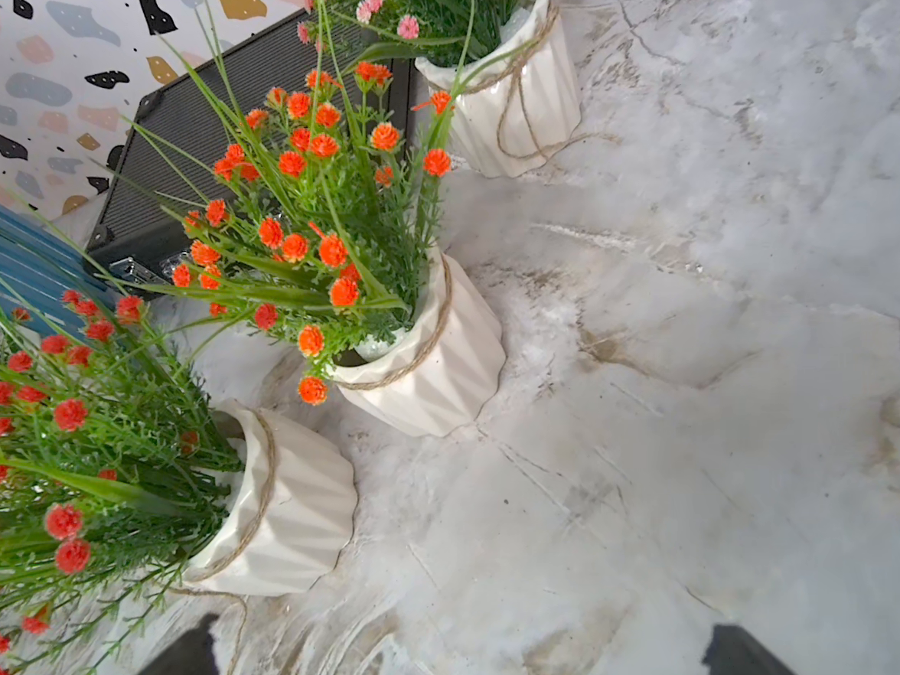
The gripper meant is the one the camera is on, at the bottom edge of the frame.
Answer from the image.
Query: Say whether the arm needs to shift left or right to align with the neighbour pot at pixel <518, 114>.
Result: right
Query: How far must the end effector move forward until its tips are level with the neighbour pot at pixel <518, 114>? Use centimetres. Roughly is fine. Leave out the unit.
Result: 28
